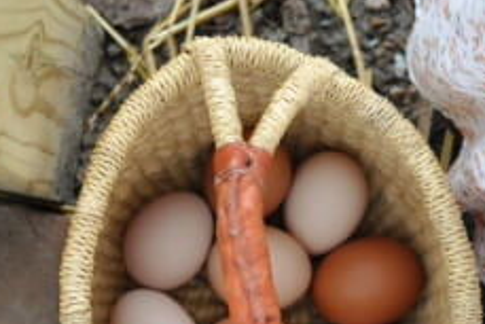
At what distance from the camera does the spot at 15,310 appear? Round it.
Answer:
Looks like 61 cm.
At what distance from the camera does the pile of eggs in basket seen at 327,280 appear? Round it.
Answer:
Looks like 60 cm.
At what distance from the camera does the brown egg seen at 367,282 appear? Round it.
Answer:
Looks like 59 cm.
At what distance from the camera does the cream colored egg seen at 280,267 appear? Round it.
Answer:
Looks like 58 cm.
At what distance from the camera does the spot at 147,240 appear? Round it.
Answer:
Looks like 59 cm.
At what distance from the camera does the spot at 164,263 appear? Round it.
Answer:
Looks like 59 cm.
